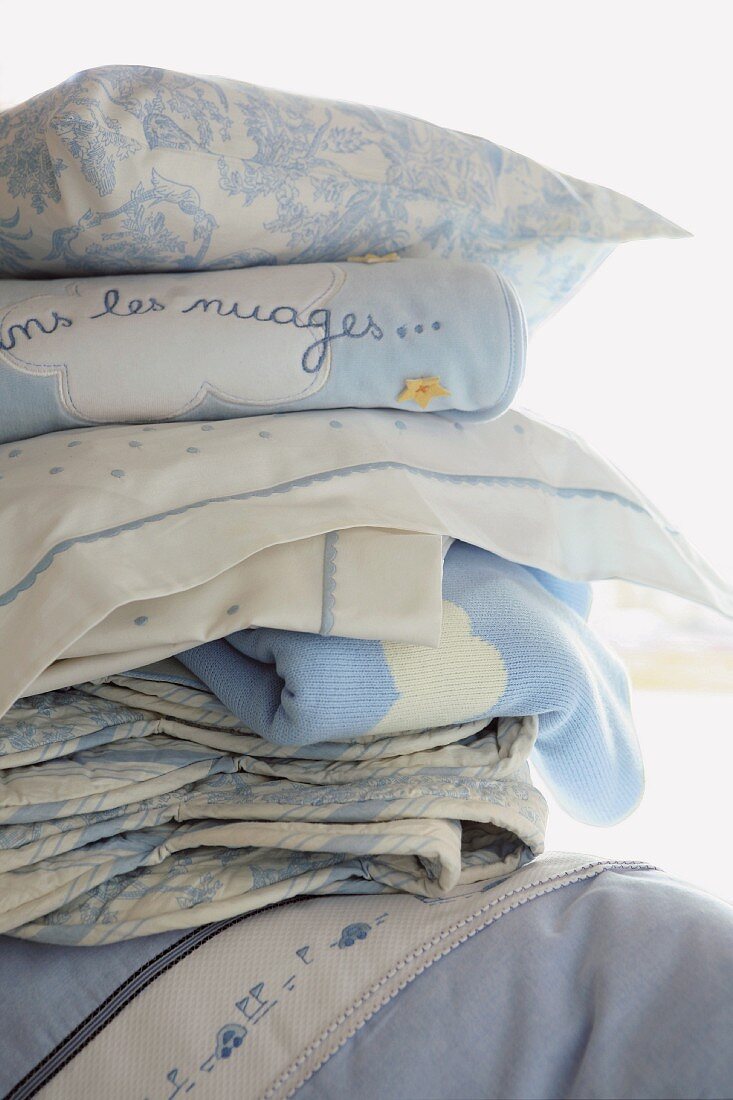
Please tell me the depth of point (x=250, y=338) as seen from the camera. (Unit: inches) About 36.5 inches
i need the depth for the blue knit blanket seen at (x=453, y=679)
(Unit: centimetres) About 84.6 centimetres
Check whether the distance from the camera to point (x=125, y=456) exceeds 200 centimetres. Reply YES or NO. NO
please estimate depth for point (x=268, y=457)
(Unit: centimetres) About 89.7 centimetres
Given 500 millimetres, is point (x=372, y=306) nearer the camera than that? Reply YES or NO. NO
